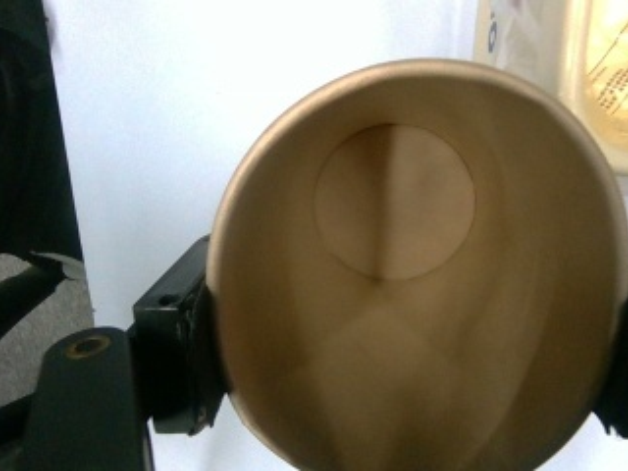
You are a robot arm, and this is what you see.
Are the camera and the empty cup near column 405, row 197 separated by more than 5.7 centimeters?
yes

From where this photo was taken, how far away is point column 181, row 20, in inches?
I'd say 10.7 inches.

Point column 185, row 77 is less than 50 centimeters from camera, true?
yes

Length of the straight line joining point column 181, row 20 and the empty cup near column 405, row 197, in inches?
That's roughly 8.4 inches.

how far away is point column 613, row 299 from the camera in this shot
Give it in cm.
Looks like 7.0 centimeters.

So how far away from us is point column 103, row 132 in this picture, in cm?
Around 29.7 centimeters.

